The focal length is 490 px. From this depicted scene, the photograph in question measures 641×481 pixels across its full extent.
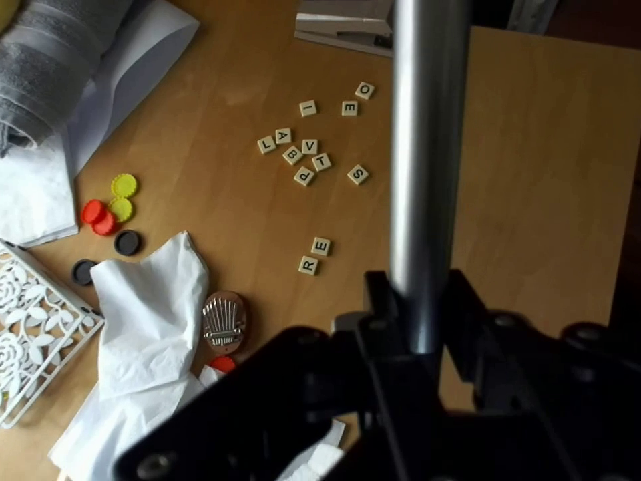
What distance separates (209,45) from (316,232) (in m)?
0.30

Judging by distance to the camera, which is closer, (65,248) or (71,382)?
(71,382)

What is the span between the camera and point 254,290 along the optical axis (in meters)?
0.56

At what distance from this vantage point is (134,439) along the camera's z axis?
490 mm

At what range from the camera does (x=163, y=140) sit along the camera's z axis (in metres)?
0.63

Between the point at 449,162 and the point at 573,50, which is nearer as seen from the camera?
the point at 449,162

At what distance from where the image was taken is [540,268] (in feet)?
1.69

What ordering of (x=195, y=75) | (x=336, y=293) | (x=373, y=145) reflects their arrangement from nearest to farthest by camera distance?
(x=336, y=293), (x=373, y=145), (x=195, y=75)

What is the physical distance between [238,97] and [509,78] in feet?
1.09

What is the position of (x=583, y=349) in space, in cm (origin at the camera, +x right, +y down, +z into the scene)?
(6.2, 2.6, 11.5)

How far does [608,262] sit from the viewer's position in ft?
1.65

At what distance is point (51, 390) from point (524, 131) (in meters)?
0.61

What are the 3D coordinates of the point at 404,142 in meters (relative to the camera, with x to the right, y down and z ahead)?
(0.023, -0.027, 0.133)

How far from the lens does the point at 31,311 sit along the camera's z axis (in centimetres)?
54.9

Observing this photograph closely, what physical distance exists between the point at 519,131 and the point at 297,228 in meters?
0.28

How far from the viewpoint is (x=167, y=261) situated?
0.57 meters

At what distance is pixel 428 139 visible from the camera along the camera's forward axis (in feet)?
0.42

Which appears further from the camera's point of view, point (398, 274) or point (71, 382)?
point (71, 382)

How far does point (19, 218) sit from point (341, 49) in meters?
0.46

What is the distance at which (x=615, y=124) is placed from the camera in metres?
0.54

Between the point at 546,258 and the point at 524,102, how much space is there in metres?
0.19

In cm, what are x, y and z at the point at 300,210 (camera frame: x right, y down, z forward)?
(-2.4, -3.6, 57.3)

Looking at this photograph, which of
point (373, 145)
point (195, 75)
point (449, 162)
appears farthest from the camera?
point (195, 75)
